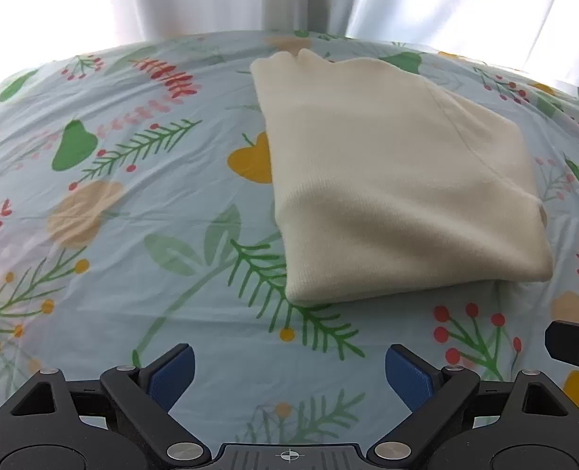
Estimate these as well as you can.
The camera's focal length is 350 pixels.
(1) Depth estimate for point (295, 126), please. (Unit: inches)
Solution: ~10.2 inches
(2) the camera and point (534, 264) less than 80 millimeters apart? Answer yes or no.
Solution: No
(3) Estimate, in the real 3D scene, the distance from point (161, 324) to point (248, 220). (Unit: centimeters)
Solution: ~10.0 centimeters
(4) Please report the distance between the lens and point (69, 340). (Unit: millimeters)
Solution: ~206 millimeters
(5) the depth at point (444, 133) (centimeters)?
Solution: ~26.0 centimeters
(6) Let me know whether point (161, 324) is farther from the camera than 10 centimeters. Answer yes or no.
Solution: Yes
